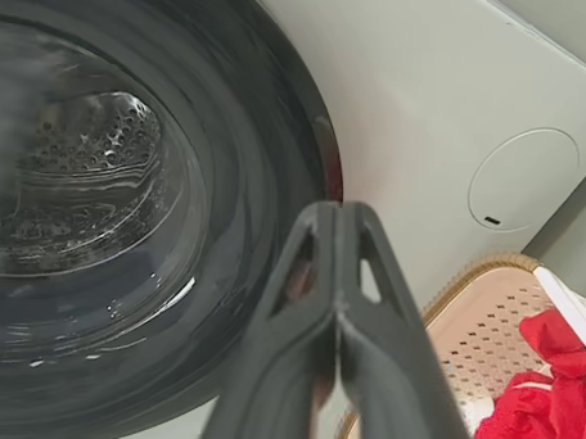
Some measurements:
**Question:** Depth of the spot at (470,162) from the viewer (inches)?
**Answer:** 20.5 in.

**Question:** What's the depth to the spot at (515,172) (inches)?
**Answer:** 21.1 in.

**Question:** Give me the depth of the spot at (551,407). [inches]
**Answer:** 18.6 in.

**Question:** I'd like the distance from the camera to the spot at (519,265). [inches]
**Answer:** 17.2 in.

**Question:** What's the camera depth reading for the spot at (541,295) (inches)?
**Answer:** 18.9 in.

